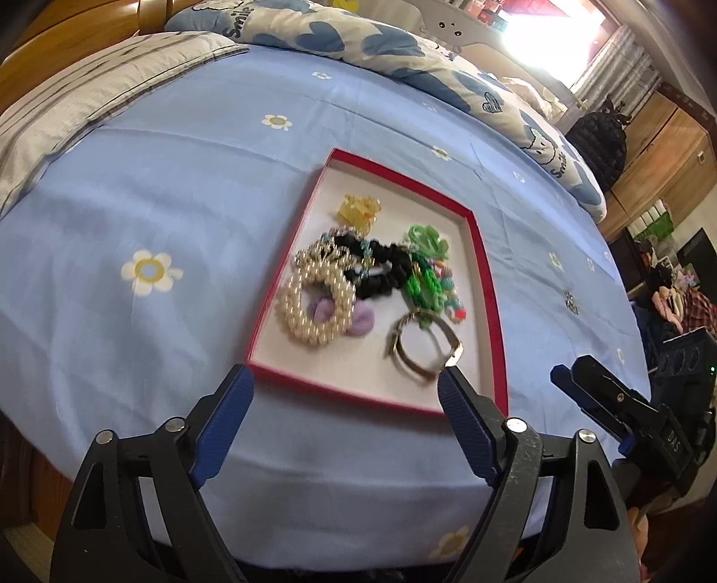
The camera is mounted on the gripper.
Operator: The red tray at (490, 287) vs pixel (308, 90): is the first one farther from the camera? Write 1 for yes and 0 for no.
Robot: 0
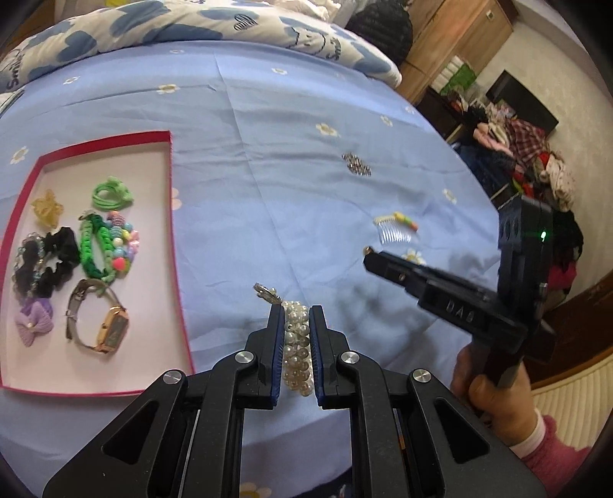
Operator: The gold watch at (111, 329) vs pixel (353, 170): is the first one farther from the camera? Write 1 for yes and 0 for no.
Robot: 0
